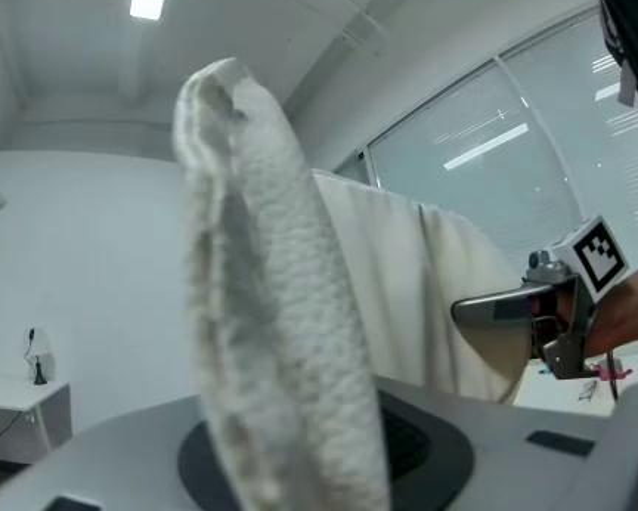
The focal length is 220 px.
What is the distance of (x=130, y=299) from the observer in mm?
1365

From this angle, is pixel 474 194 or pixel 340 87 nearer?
pixel 474 194

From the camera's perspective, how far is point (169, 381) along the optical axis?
1.363 meters

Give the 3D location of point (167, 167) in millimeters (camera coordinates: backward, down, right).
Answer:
(-1732, -807, -1370)

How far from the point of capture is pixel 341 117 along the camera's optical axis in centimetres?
197.8

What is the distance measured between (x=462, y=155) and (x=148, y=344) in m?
2.491

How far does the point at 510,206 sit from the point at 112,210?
2697 mm

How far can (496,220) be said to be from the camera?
100.9cm

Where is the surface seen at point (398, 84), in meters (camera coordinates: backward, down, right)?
(-1.477, -1.360, 0.624)

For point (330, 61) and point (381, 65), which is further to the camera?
point (330, 61)

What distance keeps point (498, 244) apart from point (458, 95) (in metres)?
0.978

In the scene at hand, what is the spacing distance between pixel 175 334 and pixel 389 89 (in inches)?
101.84

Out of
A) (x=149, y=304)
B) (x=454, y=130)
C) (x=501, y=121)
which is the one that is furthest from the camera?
(x=149, y=304)

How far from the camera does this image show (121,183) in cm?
147.7

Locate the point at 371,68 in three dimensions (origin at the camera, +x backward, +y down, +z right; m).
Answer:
(-1.679, -1.716, 0.477)

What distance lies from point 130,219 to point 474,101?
2.581 m

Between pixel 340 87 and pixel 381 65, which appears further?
pixel 340 87

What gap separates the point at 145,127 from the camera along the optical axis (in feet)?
5.645

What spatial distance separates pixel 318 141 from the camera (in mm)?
2270

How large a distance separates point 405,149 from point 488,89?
26.53 inches

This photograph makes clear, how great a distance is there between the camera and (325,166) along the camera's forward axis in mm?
2158

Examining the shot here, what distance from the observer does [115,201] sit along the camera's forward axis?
142.9 centimetres

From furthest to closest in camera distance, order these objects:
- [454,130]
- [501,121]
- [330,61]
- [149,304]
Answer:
[330,61], [149,304], [454,130], [501,121]
